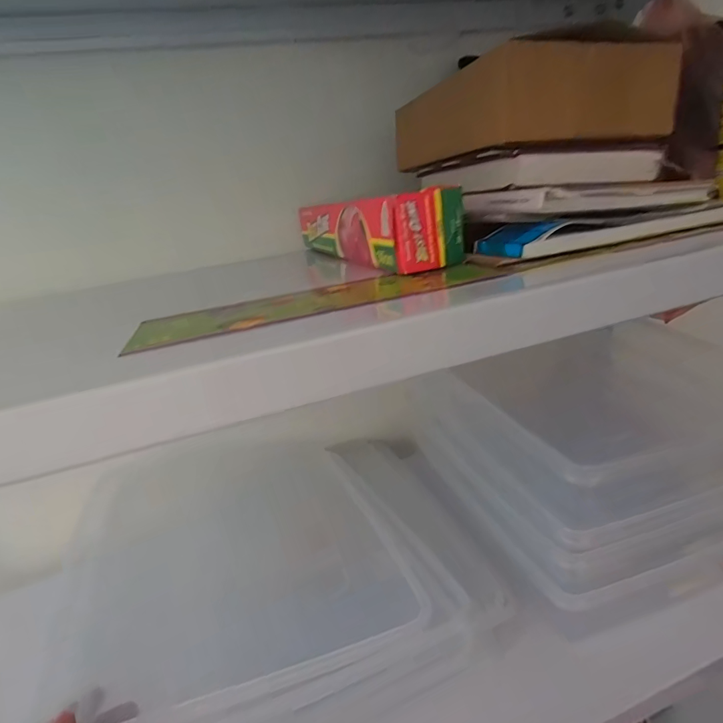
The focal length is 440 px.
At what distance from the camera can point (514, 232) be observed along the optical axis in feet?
0.94

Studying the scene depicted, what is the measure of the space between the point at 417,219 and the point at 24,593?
71.4 cm

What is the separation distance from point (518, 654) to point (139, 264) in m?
0.66

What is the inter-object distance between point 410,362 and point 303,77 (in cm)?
62.1

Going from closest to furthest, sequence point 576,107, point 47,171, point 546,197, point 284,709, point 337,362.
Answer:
point 337,362 → point 546,197 → point 576,107 → point 284,709 → point 47,171

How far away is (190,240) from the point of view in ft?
2.18

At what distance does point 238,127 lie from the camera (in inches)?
26.13

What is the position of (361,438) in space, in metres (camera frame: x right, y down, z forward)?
(-0.001, 0.117, 0.670)

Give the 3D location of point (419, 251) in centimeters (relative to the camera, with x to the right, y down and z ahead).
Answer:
(3.7, -7.0, 28.3)

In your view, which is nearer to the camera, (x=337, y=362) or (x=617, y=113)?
(x=337, y=362)

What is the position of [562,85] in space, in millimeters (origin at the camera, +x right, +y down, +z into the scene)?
(145, -199, 320)

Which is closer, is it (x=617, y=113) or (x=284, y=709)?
(x=617, y=113)

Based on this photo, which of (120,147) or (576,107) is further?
(120,147)

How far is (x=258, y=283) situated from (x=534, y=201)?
1.579 feet

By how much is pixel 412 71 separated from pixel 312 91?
5.87 inches

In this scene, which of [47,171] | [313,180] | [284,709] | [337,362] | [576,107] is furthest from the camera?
[313,180]

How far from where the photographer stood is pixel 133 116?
619mm

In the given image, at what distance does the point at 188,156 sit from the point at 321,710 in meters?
0.71

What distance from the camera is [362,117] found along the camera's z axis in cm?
65.4

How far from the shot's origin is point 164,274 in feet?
2.12

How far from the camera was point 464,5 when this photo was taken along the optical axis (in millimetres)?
637

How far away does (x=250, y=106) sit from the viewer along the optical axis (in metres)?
0.66

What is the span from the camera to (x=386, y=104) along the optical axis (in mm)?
641
